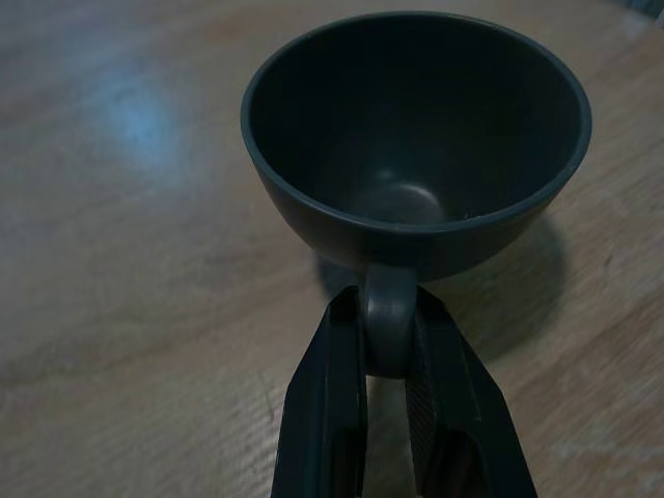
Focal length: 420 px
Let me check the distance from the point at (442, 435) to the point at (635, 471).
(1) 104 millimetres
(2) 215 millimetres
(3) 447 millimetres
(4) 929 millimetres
1
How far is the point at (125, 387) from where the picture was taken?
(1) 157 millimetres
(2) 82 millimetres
1
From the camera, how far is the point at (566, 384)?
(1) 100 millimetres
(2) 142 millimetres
2
